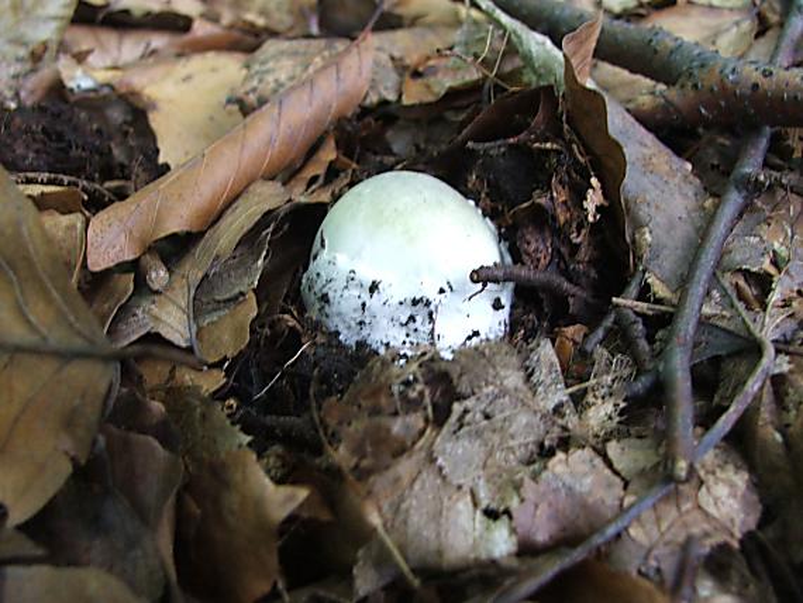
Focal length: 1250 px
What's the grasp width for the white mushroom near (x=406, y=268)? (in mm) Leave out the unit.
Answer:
36
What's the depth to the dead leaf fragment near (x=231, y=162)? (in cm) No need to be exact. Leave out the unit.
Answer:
25
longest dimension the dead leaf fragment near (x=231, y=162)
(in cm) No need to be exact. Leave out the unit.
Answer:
7
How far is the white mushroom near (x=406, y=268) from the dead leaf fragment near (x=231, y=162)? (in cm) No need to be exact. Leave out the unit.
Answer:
5
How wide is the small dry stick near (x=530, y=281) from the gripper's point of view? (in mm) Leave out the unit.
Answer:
3
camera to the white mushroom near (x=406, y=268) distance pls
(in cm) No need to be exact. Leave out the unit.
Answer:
22
